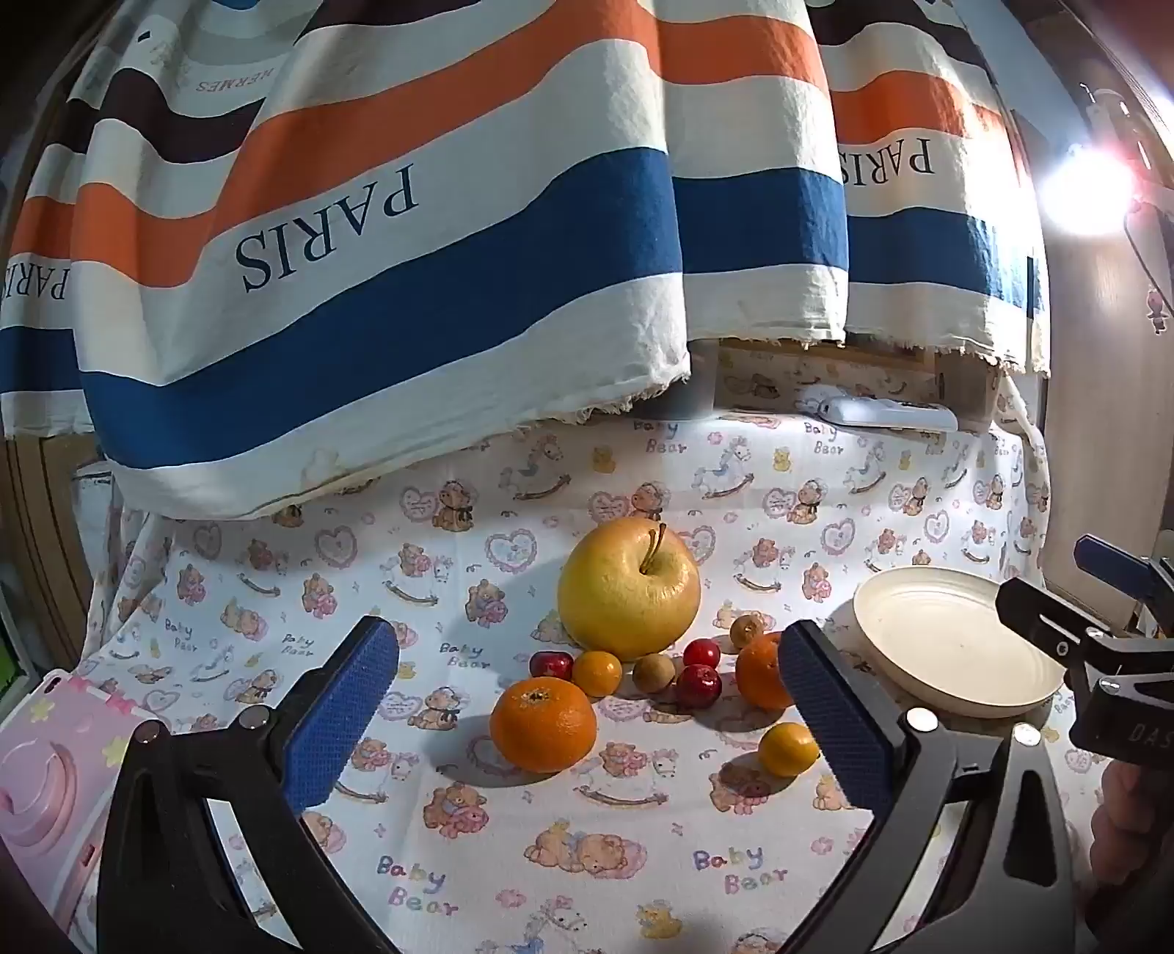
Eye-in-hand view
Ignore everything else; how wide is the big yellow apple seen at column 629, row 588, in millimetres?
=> approximately 83 mm
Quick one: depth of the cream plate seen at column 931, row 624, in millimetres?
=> approximately 264 mm
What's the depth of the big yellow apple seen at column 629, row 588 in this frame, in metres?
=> approximately 0.246 m
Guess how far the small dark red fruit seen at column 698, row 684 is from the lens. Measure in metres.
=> approximately 0.228 m
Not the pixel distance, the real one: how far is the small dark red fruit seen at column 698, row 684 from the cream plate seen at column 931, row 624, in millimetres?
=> approximately 211 mm
